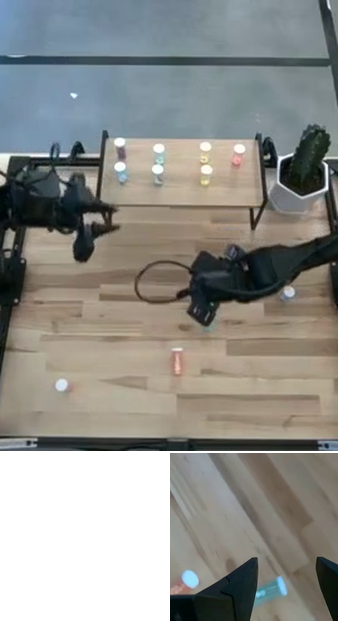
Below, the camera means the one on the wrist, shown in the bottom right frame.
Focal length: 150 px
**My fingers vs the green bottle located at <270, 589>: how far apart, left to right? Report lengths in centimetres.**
1.7 centimeters left

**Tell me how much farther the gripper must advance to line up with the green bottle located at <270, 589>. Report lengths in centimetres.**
about 9.6 centimeters

